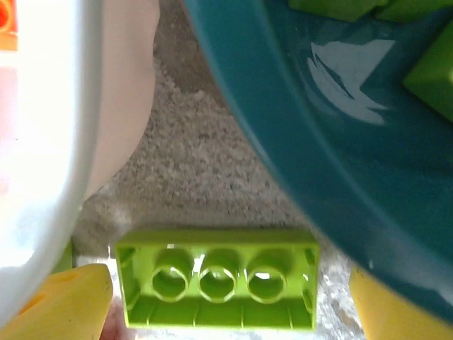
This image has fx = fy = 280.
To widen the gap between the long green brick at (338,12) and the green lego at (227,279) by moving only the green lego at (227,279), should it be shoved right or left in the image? left
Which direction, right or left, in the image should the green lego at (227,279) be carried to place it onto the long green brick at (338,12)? right
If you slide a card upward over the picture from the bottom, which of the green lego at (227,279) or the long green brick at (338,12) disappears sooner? the green lego
